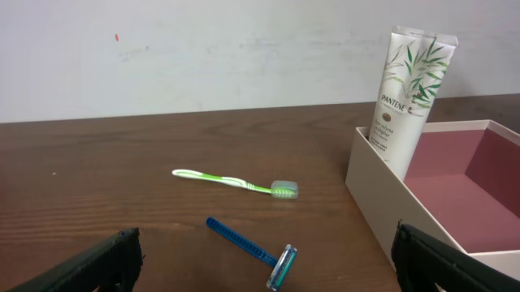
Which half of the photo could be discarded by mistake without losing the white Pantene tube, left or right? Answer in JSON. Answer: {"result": "left"}
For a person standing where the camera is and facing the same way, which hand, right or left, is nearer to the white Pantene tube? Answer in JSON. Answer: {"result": "right"}
